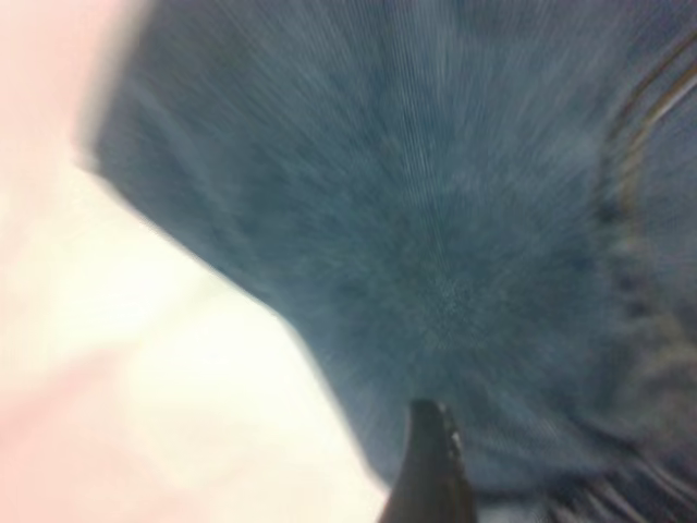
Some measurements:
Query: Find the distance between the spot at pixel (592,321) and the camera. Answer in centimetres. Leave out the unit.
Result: 25.5
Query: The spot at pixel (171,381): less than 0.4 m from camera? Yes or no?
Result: yes
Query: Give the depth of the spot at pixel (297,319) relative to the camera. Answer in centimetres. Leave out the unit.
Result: 27.6
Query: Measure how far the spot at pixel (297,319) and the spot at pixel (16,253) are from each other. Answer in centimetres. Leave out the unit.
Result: 12.9
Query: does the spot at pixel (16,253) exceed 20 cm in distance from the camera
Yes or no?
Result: yes
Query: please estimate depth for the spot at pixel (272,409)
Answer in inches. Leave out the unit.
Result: 11.6
